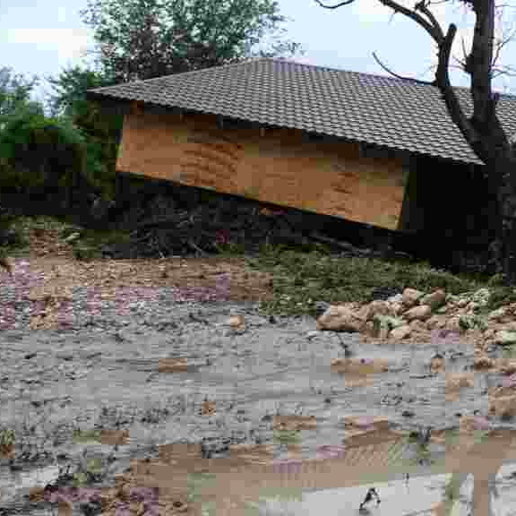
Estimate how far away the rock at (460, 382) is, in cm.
586.7
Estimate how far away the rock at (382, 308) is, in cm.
825.8
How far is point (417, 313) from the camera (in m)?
7.887
